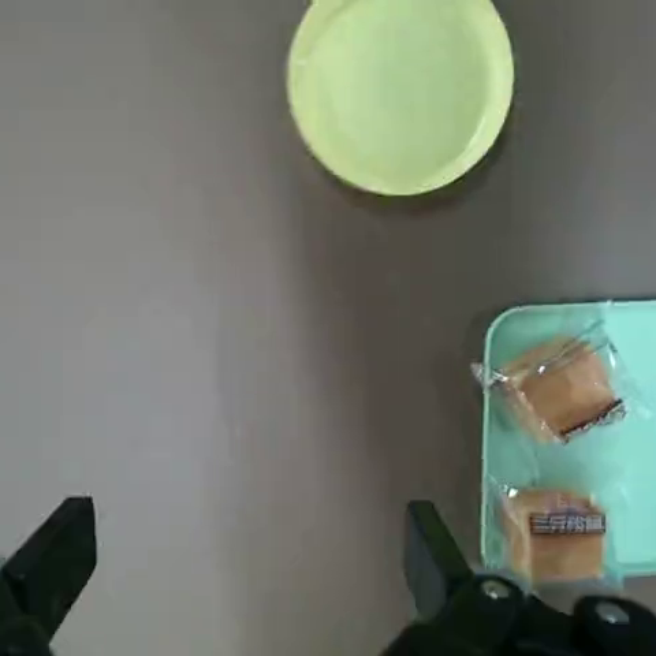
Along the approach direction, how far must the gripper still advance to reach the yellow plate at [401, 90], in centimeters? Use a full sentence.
Along the gripper's pointing direction, the yellow plate at [401, 90] lies ahead of the fingertips by 32.3 centimeters.

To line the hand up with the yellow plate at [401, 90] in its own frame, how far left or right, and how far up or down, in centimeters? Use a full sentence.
Aligning the claw with the yellow plate at [401, 90] in the gripper's frame takes 10.4 centimeters to the right and 21.9 centimeters up.

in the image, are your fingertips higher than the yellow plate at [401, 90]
No.

